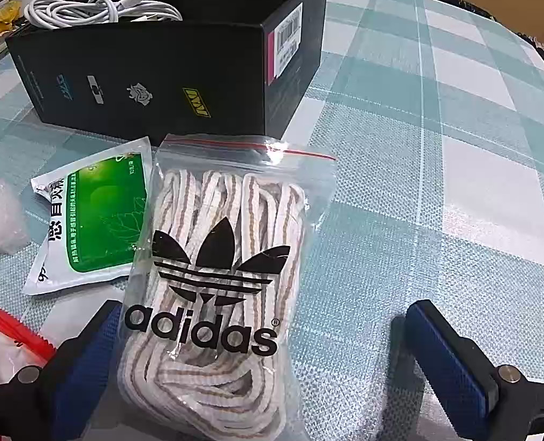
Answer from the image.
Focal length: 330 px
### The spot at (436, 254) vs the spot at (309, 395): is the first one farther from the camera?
yes

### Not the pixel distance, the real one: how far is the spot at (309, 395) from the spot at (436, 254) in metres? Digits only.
0.081

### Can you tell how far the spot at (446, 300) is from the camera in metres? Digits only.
0.120

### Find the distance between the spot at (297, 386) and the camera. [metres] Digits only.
0.102

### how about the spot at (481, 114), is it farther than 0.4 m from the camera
no

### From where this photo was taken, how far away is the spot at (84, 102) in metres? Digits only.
0.157

